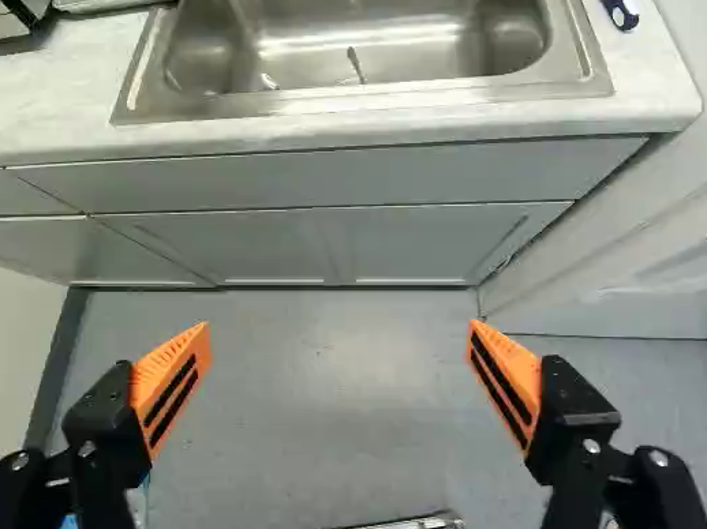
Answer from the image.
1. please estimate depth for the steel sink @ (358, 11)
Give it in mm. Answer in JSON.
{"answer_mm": 677}
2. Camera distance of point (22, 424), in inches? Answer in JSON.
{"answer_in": 41.7}
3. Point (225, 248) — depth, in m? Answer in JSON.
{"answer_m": 0.784}
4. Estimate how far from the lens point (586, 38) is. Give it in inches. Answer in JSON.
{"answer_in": 15.8}
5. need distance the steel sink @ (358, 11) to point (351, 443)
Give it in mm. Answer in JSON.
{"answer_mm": 1172}
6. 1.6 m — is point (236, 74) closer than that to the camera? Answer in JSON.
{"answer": true}
